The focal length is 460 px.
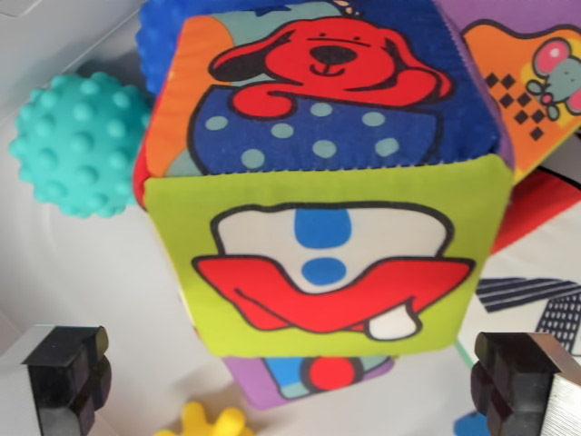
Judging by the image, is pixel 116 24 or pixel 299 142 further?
pixel 116 24

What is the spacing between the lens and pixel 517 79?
165mm

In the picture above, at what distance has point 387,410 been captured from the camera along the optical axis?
30.3 cm

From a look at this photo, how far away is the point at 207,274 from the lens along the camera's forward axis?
4.47 inches

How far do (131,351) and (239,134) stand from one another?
0.238m

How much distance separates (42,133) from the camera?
0.633 ft

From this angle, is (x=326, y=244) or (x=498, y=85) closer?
(x=326, y=244)

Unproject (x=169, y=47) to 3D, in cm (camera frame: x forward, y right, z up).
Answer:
(16.8, -4.6, 6.3)

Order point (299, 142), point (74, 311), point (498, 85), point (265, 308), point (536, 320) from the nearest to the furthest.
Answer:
1. point (299, 142)
2. point (265, 308)
3. point (498, 85)
4. point (536, 320)
5. point (74, 311)

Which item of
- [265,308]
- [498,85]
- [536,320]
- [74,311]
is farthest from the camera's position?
[74,311]

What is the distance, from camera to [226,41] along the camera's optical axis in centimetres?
12.6

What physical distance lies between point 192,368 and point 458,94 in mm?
251

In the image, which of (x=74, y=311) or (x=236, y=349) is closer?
(x=236, y=349)

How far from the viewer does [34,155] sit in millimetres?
197

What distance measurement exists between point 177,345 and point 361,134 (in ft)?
0.769

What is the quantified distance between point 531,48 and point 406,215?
4.16 inches

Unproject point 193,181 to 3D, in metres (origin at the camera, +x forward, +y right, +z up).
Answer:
(0.094, -0.021, 0.008)

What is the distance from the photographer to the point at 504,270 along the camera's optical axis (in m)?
0.192

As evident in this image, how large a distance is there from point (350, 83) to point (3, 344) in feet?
0.820

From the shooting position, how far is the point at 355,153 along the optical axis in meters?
0.095

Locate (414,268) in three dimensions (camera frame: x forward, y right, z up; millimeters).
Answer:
(109, 28, -12)

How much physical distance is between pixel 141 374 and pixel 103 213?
0.134 m

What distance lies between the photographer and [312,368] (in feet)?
0.663
